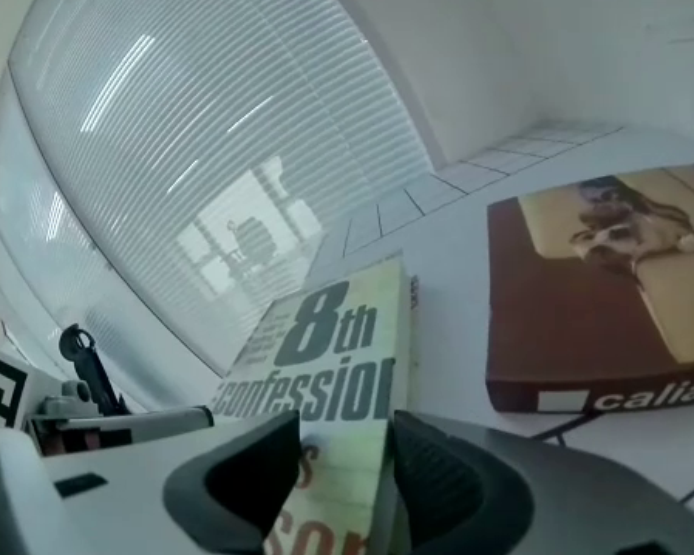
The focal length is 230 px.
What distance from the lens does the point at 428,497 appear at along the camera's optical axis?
0.180 ft

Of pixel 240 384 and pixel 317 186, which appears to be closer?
pixel 240 384

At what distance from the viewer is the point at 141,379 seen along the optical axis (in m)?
1.059

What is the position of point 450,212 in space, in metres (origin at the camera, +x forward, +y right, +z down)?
(0.286, 0.133, -0.086)

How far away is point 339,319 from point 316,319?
0.75 inches

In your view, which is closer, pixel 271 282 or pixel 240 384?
pixel 240 384

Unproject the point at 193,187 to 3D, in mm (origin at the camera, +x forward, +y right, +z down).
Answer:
(554, -412, -251)

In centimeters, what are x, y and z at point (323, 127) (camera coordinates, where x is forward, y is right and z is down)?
(48.4, -5.1, -33.9)

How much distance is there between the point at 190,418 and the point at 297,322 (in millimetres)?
103

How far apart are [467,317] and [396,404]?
0.081 metres

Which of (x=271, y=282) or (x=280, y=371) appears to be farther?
(x=271, y=282)

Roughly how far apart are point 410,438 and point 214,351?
1.007 metres

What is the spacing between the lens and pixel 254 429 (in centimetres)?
7.2

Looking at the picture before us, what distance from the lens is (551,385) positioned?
0.209 ft

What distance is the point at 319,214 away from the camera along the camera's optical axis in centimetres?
57.8

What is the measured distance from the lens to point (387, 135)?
18.89 inches

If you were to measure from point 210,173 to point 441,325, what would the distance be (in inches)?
25.31

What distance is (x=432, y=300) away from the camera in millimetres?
179

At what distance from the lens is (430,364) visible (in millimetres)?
133

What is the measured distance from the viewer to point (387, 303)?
0.137 meters

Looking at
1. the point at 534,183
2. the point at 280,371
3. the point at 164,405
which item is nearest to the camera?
the point at 280,371

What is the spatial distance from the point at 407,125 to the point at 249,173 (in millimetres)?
385

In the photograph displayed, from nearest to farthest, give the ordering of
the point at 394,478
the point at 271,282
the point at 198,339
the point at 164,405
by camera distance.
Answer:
1. the point at 394,478
2. the point at 271,282
3. the point at 198,339
4. the point at 164,405
